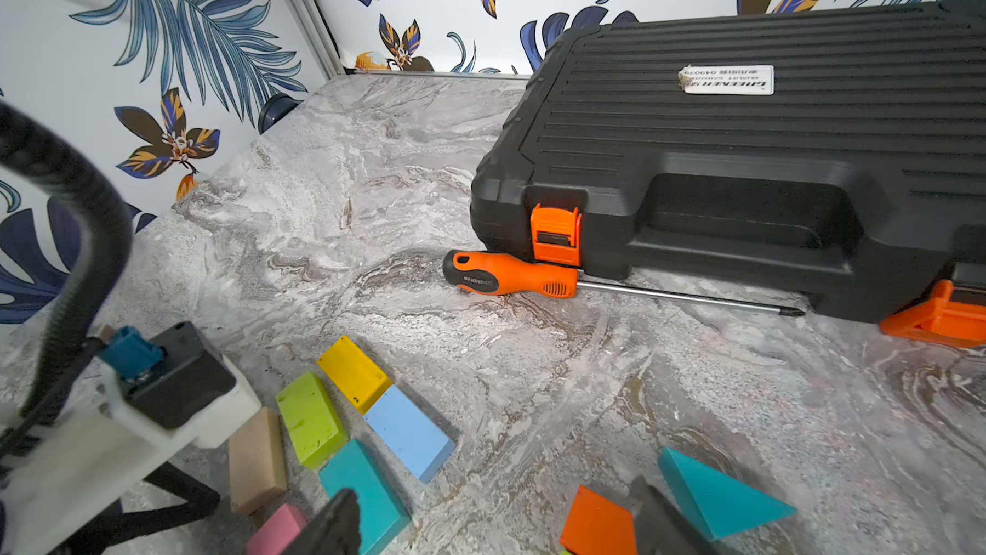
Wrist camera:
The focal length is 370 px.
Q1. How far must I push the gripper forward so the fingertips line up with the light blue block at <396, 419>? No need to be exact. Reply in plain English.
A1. Approx. 125 mm.

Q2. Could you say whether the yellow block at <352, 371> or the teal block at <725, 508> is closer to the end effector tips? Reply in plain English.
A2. It would be the teal block.

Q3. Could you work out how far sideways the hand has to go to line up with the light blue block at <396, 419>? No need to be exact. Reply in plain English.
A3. About 70 mm to the left.

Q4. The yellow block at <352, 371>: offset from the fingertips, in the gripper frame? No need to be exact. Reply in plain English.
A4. Move the gripper 112 mm to the left, 82 mm down and 162 mm forward.

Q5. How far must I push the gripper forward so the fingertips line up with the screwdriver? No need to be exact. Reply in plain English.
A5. 202 mm from the fingertips.

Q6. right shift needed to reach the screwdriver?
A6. no

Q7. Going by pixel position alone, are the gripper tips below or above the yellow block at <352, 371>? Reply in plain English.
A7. The gripper tips appear below the yellow block at <352, 371> in the picture.

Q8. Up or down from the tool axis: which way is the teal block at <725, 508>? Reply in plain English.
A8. In the end effector's frame, pointing straight at the teal block at <725, 508> requires the gripper to move down.

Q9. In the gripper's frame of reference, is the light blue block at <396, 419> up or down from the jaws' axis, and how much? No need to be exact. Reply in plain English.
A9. The gripper should go 90 mm down.

